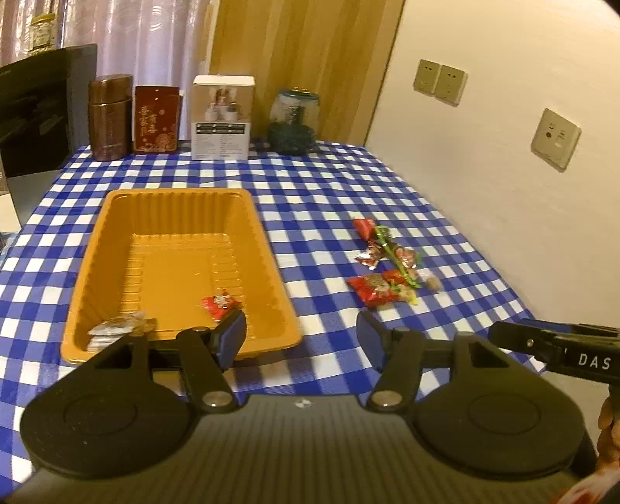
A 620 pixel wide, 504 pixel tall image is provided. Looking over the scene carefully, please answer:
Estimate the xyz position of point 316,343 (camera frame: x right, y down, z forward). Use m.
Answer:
(0.016, 0.107, 0.306)

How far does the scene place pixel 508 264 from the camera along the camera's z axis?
459 mm

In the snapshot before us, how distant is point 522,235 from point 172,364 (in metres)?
0.573

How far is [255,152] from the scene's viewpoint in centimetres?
68.2

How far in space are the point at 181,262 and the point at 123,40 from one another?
141.3 cm

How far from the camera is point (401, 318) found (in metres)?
0.355

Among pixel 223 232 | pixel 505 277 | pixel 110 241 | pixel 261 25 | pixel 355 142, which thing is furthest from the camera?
pixel 355 142

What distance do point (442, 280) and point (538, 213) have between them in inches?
9.03

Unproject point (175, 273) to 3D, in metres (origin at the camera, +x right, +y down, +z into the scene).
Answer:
(-0.162, 0.034, 0.347)

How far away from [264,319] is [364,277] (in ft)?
0.488

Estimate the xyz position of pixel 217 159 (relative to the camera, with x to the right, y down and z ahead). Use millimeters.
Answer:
(-193, -199, 621)

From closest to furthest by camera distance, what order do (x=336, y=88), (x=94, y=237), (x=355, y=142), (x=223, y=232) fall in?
(x=94, y=237)
(x=223, y=232)
(x=336, y=88)
(x=355, y=142)

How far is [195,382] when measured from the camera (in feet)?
0.216

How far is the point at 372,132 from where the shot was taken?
84.7 cm

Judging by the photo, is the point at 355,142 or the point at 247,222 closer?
the point at 247,222

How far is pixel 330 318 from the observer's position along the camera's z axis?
0.338 meters

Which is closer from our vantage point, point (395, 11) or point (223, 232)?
point (223, 232)

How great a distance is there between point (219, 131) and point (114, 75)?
312 millimetres

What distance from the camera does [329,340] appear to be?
31.3 cm

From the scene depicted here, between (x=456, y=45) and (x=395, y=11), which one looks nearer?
(x=456, y=45)

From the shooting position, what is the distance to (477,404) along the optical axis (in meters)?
0.050

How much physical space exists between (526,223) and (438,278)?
21.5cm

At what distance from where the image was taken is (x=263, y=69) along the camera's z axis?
63.5 cm
